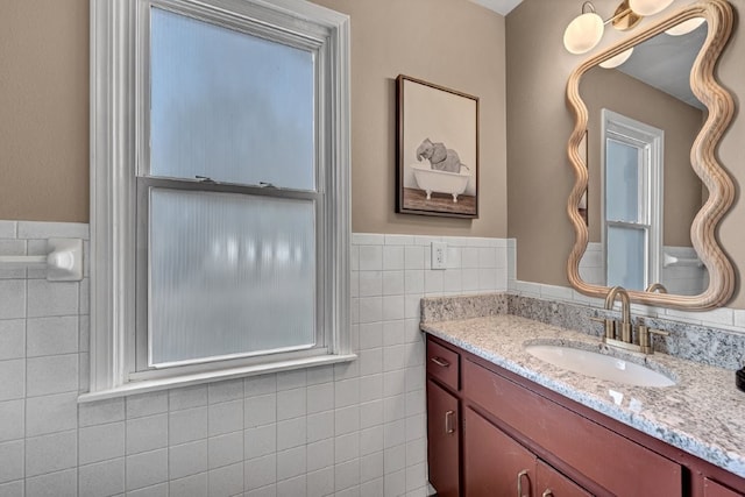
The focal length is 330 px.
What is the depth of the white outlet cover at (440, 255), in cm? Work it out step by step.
Endpoints: (439, 241), (439, 269)
True span ~ 14.1 cm
Span in the image = 269 - 241 = 28 px
Distance = focal length * true span / span in the image = 330 * 14.1 / 28 = 166.2 cm
